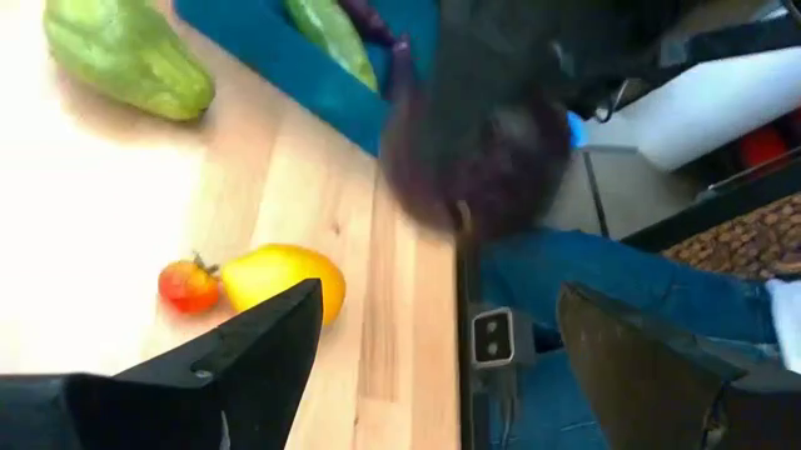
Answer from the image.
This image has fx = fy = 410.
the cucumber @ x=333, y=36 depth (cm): 37.6
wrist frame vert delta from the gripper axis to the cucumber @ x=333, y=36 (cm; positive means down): -9.6
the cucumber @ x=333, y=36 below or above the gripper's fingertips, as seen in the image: above
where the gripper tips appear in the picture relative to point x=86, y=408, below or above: above
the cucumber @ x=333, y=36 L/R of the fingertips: left
